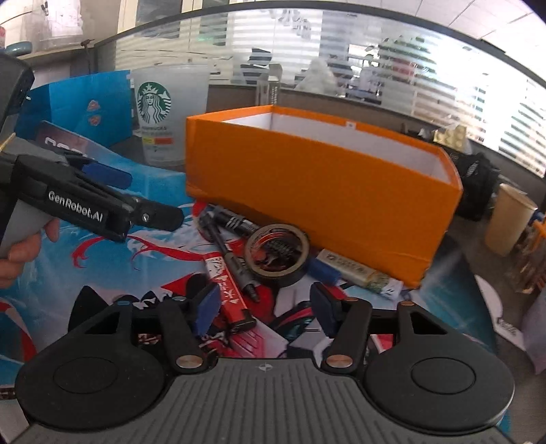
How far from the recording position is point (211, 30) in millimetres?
486

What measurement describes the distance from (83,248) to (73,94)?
39.1cm

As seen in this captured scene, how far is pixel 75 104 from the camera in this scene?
1.245 ft

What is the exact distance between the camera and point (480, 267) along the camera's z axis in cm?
23.3

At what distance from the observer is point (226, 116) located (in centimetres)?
31.8

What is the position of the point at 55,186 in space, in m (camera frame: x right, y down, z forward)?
(-0.105, -0.021, 0.096)

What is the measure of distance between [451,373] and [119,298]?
20.8cm

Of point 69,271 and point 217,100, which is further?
point 217,100

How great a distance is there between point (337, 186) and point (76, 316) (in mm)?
234

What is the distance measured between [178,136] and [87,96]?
0.278 metres

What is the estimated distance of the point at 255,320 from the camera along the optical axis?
16.1 centimetres

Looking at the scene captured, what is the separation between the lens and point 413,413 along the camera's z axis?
0.113 ft

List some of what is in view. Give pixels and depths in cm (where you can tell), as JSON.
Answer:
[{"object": "red flat lighter-like stick", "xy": [227, 294]}, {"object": "blue cap", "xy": [325, 271], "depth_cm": 20.6}, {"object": "blue paper bag", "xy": [78, 106], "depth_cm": 39.1}]

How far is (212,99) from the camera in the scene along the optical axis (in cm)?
57.4

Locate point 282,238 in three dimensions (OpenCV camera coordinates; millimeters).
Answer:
(16, 10, 224)

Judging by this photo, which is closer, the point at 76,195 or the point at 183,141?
the point at 76,195

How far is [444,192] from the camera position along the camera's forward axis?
15.3cm

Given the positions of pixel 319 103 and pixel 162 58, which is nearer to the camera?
pixel 319 103
